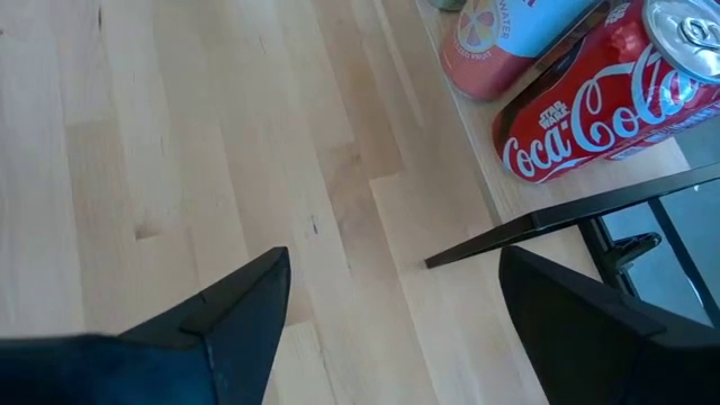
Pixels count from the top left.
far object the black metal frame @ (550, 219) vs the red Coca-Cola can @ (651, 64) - the black metal frame
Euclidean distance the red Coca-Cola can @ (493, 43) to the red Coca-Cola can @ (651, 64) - 90mm
